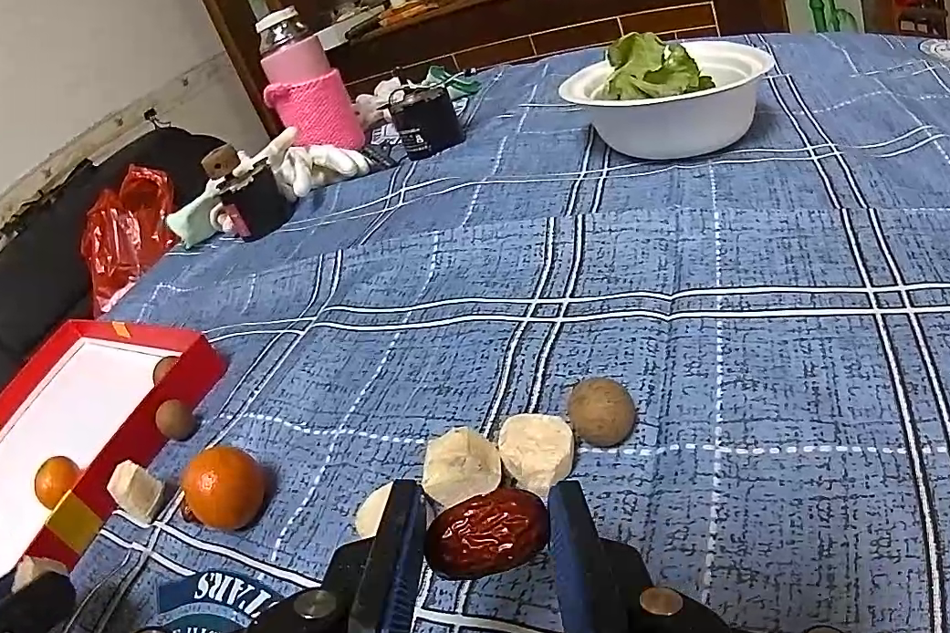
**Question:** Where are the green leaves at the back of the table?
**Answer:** The green leaves are in the white bowl.

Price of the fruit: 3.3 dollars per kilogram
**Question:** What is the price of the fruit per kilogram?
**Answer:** 3.3 dollars

**Question:** would the longan at (599, 412) be more than 4 cm across
Write 1 for yes and 0 for no.
**Answer:** 0

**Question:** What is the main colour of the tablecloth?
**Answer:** Blue

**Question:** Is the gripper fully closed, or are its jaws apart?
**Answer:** The gripper is partly open, with its jaws apart on either side of a wrinkled fruit.

